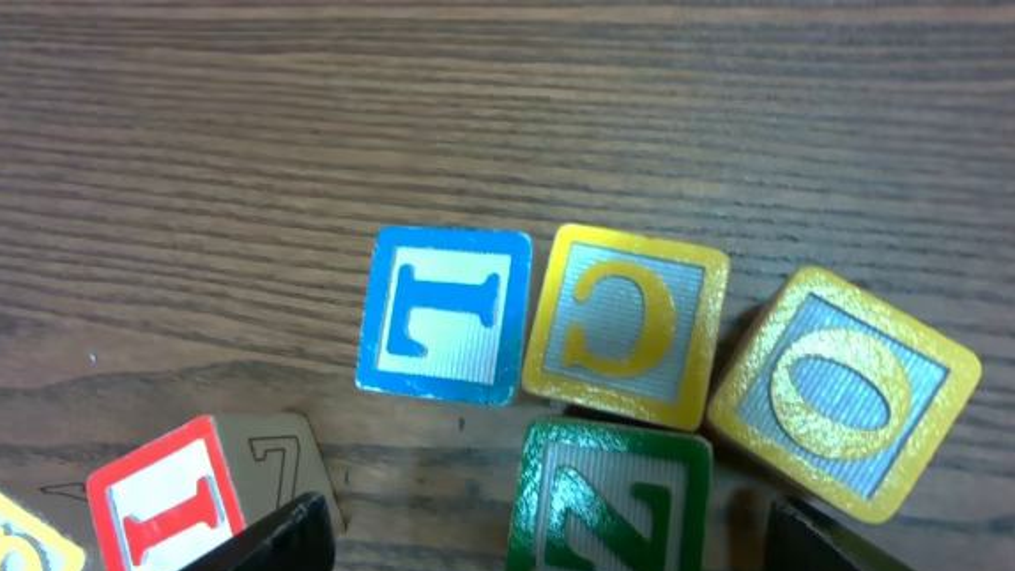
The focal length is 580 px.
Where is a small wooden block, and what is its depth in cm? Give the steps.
Location: (846, 388)
Opposite edges: (789, 474), (894, 308)
Span in the image = √((894 - 789)² + (474 - 308)²) = 196 px
Real span ≈ 3.0 cm
Distance from the camera = focal length · real span / span in the image = 580 · 3.0 / 196 = 8.9 cm
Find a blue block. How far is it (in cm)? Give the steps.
Location: (450, 274)
Opposite edges: (434, 398), (455, 230)
Span in the image = √((455 - 434)² + (398 - 230)²) = 169 px
Real span ≈ 3.0 cm
Distance from the camera = focal length · real span / span in the image = 580 · 3.0 / 169 = 10.3 cm
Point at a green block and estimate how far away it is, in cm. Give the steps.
Location: (614, 479)
Opposite edges: (512, 514), (702, 538)
Span in the image = √((702 - 512)² + (538 - 514)²) = 192 px
Real span ≈ 2.9 cm
Distance from the camera = focal length · real span / span in the image = 580 · 2.9 / 192 = 8.8 cm
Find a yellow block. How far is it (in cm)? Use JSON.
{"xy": [25, 541], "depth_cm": 10.9}
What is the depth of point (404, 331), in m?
0.10
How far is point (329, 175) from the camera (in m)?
0.14
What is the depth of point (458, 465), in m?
0.13
